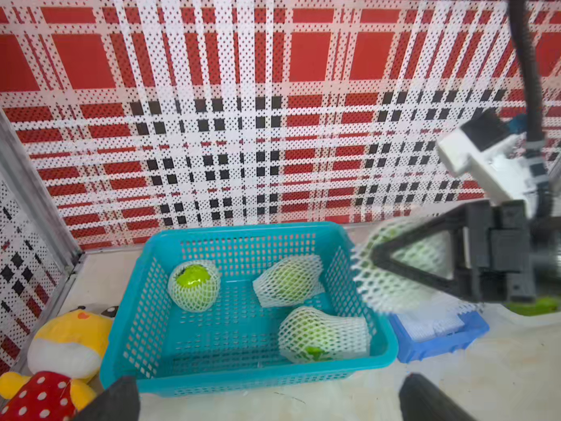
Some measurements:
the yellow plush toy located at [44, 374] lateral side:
Left.
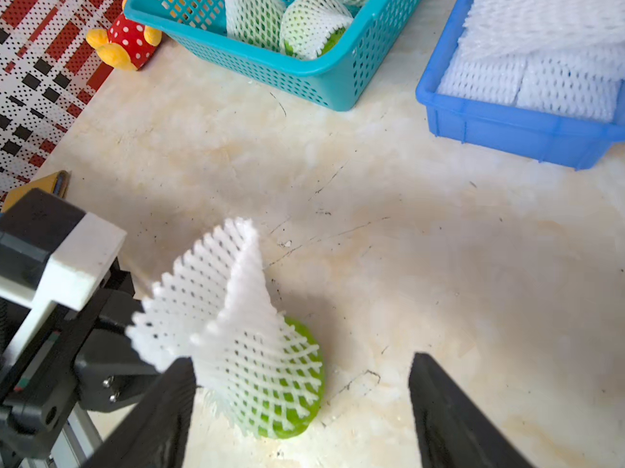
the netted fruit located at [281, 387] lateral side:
Left.
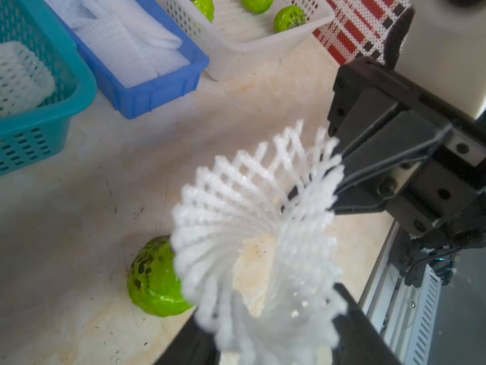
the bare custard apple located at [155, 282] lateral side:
Left.
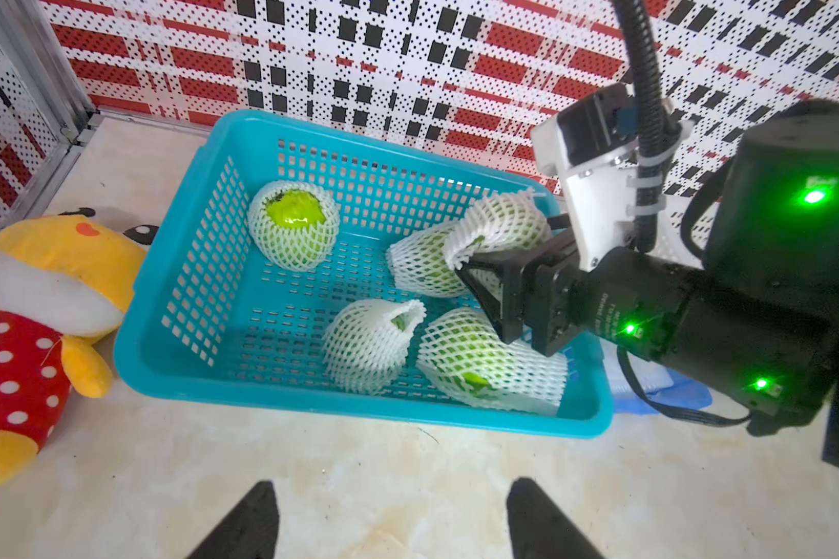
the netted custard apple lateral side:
Right.
